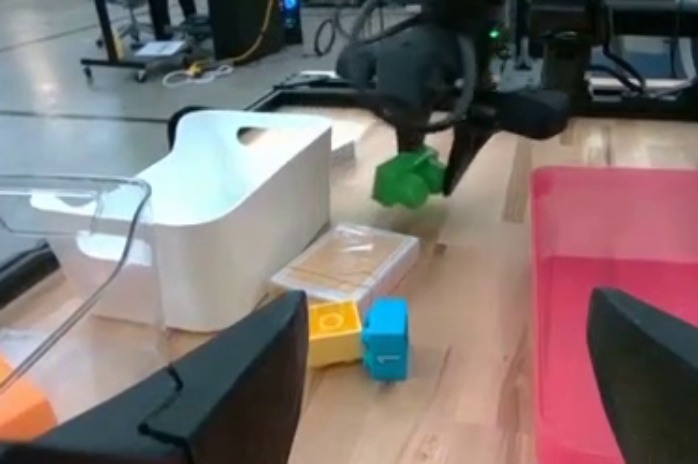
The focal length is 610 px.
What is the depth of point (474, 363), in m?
0.34
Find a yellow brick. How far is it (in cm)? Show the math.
Location: (335, 320)
Edge pixels: (332, 304), (336, 362)
Span in pixels = √((336 − 332)² + (362 − 304)²) = 58 px
True span ≈ 3.4 cm
Distance from the camera = focal length × true span / span in pixels = 610 × 3.4 / 58 = 35.8 cm
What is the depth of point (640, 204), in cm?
42.0
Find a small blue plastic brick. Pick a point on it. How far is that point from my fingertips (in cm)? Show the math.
Where the fingertips would meet: at (452, 313), depth ≈ 11.0 cm
Small blue plastic brick: at (384, 332), depth ≈ 32.1 cm
Ahead = object depth − fingertip depth = 32.1 − 11.0 = 21.1 cm
Right of the fingertips ≈ -1.6 cm
Down from the fingertips ≈ 4.7 cm
Distance = √(ahead² + right² + down²) = √(21.1² + (-1.6)² + 4.7²) = 21.7 cm
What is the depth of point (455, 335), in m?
0.37
